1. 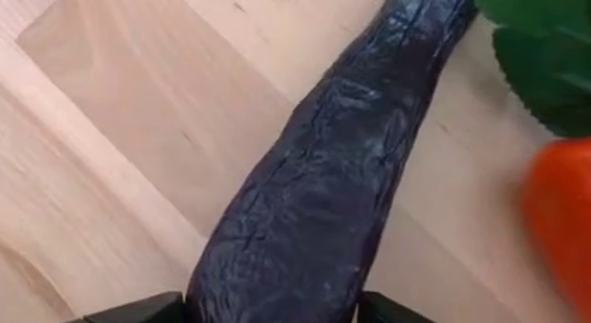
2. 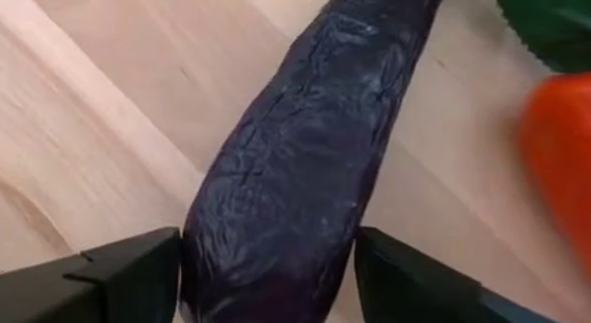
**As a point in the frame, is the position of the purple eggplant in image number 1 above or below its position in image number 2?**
below

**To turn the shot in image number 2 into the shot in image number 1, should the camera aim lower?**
no

